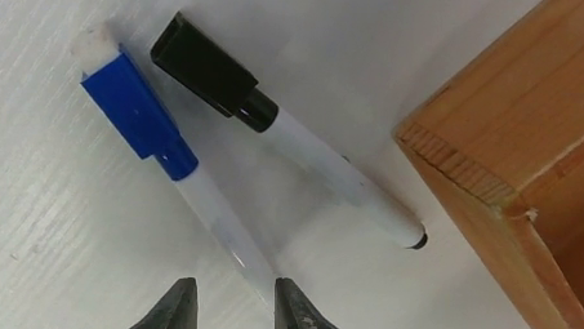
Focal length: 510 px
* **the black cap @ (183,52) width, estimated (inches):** 0.5
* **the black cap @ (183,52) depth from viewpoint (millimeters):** 113
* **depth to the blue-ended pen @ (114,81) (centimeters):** 11.2
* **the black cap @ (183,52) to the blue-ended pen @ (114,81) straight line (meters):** 0.017
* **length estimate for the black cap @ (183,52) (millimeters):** 33
